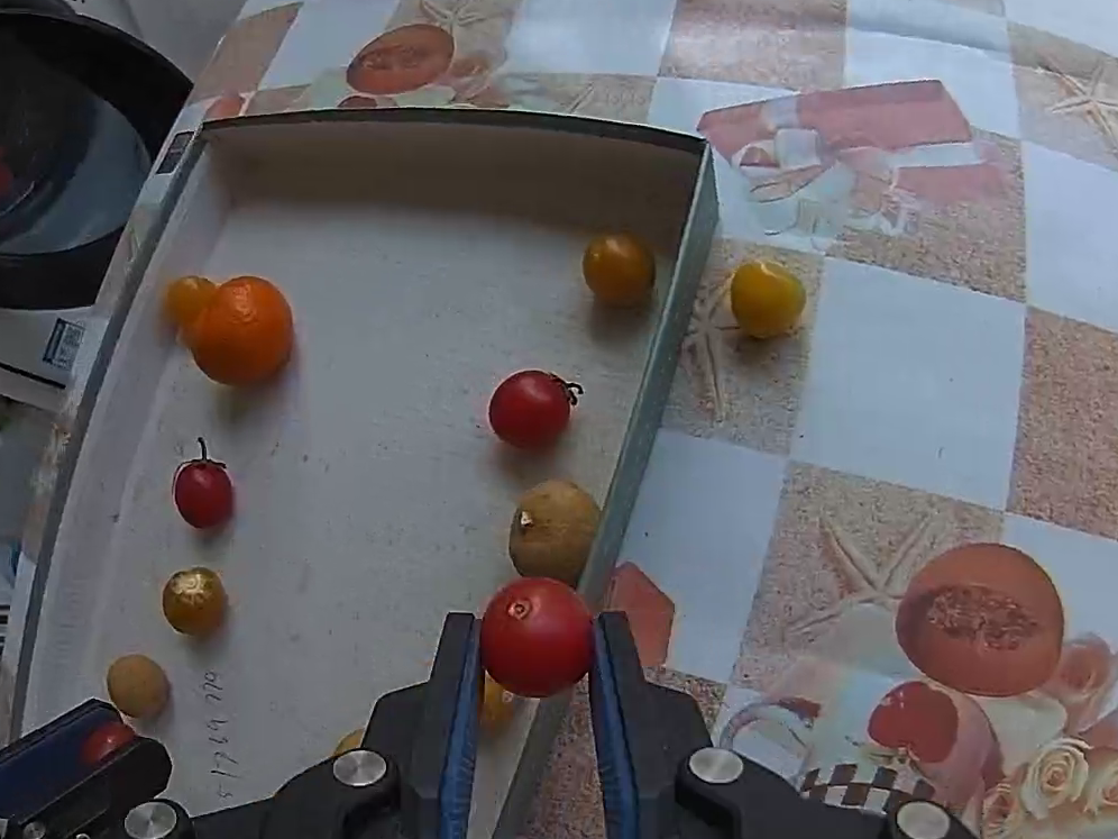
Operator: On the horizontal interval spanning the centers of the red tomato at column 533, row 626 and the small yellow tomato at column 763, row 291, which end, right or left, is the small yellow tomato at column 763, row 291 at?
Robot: right
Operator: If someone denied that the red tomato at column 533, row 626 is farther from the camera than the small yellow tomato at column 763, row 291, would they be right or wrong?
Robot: right
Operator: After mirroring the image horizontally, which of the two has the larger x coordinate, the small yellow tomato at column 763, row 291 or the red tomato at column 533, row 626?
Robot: the red tomato
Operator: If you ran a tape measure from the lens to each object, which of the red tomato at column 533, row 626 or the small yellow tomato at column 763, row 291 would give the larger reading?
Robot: the small yellow tomato
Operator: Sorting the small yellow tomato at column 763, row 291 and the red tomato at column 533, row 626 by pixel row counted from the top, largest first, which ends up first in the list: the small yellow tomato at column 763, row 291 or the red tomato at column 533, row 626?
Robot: the red tomato
